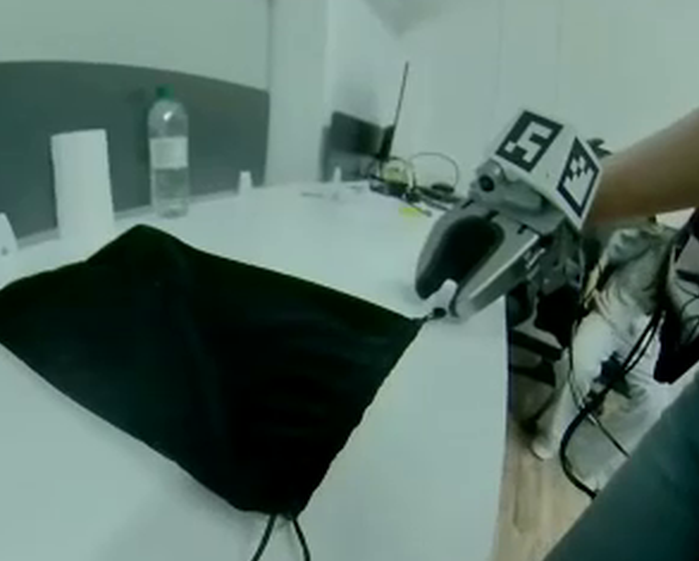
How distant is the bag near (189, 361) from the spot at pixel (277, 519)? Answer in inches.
It comes to 4.5 inches.
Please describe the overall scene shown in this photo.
A black drawstring bag lies on a white table, with a gripper device positioned at one of its corners. A bottle, a white cylindrical object and some cables are also on the table, near a grey panel. To the right, a person's arm extends toward the gripper, and another person in light clothing is partly visible in the background.
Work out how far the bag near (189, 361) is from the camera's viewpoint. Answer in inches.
Somewhere near 7.9 inches.
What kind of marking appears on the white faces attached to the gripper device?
The white faces bear black-and-white square fiducial marker patterns.
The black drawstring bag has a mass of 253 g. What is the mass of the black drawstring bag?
The black drawstring bag has a mass of 253 g.
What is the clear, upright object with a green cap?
A plastic bottle
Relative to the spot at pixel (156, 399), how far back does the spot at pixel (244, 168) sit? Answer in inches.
The spot at pixel (244, 168) sits 28.1 inches further back.
